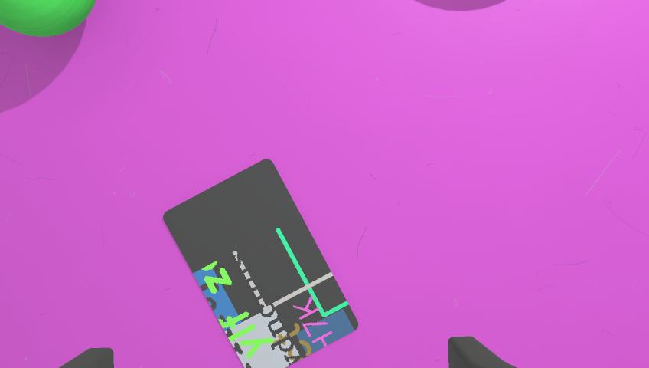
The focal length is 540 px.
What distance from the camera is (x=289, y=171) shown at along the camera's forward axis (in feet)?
0.785

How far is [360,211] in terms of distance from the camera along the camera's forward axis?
0.241 metres

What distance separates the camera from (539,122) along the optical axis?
24.1 centimetres

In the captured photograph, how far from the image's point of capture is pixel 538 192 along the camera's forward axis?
24.3 centimetres

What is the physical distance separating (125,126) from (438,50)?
141mm

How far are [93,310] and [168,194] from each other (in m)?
0.061

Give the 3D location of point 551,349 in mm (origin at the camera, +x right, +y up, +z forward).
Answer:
(103, -75, 246)

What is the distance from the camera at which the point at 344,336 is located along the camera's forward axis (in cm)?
24.2

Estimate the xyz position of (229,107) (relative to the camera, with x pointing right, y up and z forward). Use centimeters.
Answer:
(-4.1, 3.3, 23.7)

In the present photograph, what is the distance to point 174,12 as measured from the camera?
0.235m

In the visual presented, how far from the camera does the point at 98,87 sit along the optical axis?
0.236 meters

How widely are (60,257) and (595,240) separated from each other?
0.238 meters

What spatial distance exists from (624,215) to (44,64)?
264 millimetres

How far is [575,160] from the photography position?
24.3 cm
